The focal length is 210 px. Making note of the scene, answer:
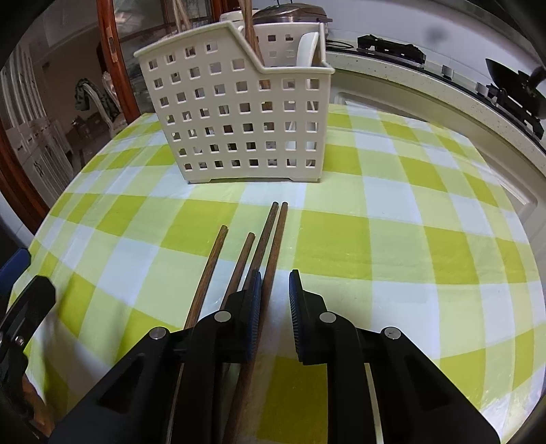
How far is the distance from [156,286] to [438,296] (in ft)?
0.704

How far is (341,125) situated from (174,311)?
0.309 m

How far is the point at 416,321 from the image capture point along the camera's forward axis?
0.356 feet

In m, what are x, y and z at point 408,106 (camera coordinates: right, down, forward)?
(0.297, -0.263, 0.341)

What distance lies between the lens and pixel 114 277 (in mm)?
144

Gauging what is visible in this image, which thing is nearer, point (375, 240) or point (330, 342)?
point (330, 342)

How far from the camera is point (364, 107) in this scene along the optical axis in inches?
16.77

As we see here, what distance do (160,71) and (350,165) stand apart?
0.205 m

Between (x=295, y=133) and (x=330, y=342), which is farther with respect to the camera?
(x=295, y=133)

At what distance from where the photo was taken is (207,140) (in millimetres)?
166

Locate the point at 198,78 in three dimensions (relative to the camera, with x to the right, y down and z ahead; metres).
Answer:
(-0.056, -0.108, 0.119)

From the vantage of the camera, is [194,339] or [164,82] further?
[164,82]

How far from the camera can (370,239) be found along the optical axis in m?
0.153

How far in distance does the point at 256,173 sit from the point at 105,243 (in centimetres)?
17.5

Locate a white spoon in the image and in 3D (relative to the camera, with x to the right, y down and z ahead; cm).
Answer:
[307, 48], at (2.9, -15.5, 13.4)

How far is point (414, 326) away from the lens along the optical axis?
10.7cm

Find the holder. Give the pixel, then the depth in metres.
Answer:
[235,113], 0.144 metres

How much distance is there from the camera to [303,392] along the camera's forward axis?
0.092m

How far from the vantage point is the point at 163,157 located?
259mm
